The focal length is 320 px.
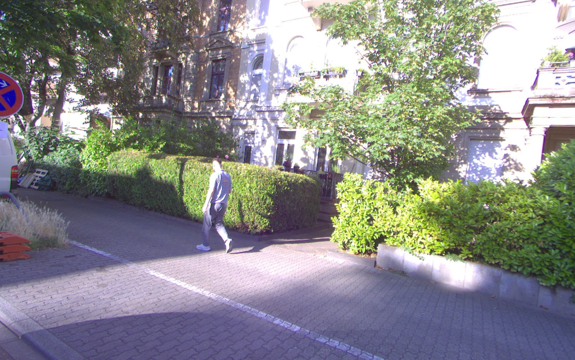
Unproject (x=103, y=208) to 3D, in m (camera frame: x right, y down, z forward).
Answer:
(-5.76, 0.87, 9.96)

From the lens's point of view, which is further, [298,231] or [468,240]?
[298,231]

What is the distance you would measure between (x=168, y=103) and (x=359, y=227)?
1635cm

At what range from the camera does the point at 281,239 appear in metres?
8.23

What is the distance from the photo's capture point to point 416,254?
5.89 meters

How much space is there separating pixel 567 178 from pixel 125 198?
35.9 ft

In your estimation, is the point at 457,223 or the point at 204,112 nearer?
the point at 457,223

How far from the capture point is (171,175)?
8810mm

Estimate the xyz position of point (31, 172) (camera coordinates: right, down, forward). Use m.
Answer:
(-11.08, -0.30, 13.84)

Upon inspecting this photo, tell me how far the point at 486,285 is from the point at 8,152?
10.4 metres

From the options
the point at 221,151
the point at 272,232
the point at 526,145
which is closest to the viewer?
the point at 272,232

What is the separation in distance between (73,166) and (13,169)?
4591 mm

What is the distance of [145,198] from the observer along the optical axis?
31.6 ft

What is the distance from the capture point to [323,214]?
1131 centimetres

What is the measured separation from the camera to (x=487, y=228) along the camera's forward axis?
5.35 meters

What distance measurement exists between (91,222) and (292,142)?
8.85 metres

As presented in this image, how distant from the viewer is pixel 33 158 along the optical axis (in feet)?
43.6

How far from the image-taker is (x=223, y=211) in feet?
20.1

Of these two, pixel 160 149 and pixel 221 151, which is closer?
pixel 160 149

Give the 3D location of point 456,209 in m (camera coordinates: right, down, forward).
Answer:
(2.89, 0.49, 5.51)

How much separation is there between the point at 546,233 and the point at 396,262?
2318 millimetres

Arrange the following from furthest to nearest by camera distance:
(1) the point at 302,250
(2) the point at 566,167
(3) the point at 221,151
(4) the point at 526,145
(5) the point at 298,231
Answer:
(3) the point at 221,151 > (4) the point at 526,145 > (5) the point at 298,231 > (1) the point at 302,250 > (2) the point at 566,167

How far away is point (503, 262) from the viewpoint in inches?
202
